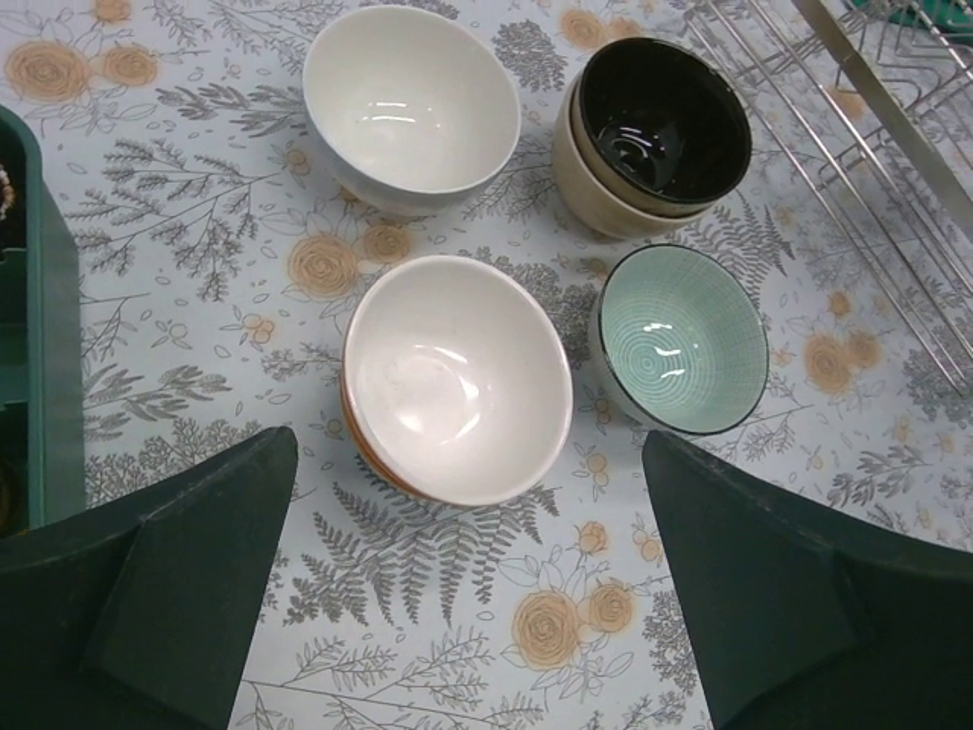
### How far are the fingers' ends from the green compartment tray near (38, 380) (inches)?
about 6.5 inches

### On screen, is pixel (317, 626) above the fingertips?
no

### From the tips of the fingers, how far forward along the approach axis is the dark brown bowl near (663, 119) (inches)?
about 11.3 inches

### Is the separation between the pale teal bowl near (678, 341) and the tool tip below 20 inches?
yes

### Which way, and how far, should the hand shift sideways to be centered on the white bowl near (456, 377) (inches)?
0.4 inches left

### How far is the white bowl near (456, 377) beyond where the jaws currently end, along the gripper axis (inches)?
about 4.7 inches

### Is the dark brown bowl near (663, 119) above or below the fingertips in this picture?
above

